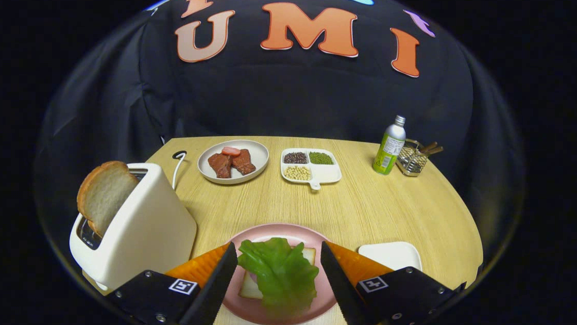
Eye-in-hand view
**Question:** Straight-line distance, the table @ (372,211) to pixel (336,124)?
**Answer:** approximately 46.1 cm

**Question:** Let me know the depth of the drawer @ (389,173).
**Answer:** can't see any drawer

